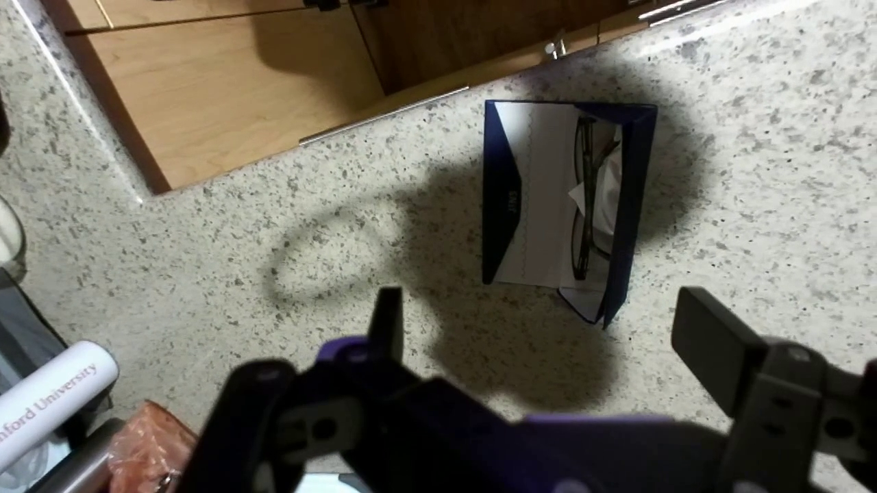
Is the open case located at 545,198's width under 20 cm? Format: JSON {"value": true}
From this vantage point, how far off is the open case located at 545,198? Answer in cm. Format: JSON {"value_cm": 42.2}
